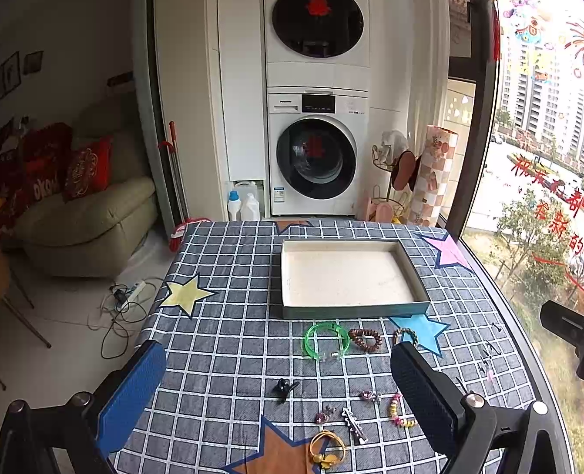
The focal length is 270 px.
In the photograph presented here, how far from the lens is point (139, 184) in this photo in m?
1.255

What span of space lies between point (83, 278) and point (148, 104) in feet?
3.641

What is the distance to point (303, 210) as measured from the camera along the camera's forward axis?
5.930 ft

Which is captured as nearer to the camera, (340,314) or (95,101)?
(340,314)

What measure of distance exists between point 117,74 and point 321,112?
5.562 feet

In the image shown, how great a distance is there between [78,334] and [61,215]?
63.8 centimetres

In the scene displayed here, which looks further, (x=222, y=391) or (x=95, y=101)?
(x=95, y=101)

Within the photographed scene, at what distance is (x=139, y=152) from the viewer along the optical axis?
1350 mm

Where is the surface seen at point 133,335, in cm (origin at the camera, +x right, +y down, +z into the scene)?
(-72.8, 43.8, 102.1)

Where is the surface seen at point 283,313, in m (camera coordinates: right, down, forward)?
(-0.014, 0.135, 0.460)

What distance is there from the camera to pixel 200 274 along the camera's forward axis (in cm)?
56.7

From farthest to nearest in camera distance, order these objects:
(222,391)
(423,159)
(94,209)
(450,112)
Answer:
(450,112) > (423,159) > (94,209) > (222,391)

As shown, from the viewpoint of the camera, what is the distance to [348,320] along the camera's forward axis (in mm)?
470

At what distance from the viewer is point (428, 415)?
0.071 meters

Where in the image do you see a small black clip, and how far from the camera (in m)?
[285,388], 0.348 m

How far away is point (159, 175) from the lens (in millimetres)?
1330

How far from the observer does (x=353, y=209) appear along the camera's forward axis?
1.815 m

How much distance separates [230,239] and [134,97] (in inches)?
54.57
